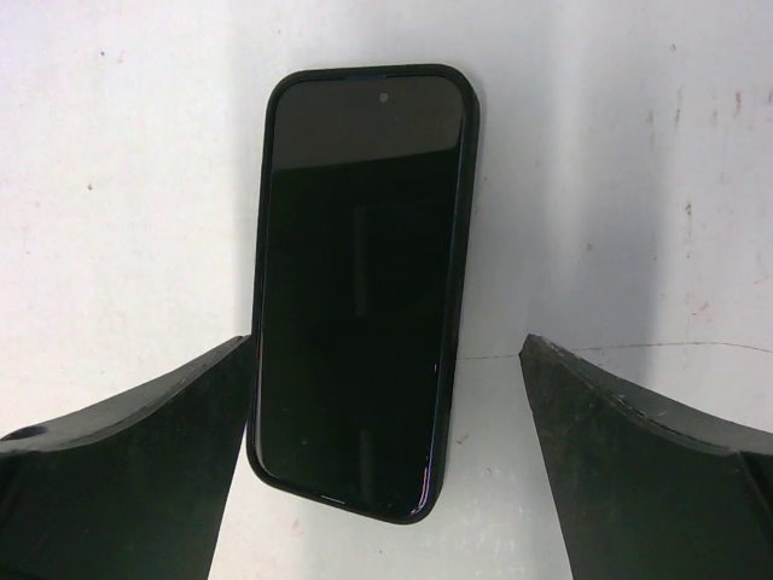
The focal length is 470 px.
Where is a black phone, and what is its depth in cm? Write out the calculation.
Location: (364, 278)
Opposite edges: (337, 505), (377, 68)
Size in pixels = √((377 - 337)² + (505 - 68)²) = 439 px
True size ≈ 15.3 cm
Depth = focal length · true size / size in pixels = 470 · 15.3 / 439 = 16.4 cm
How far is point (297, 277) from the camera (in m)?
0.171
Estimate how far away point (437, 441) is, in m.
0.156
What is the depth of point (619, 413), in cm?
8.7
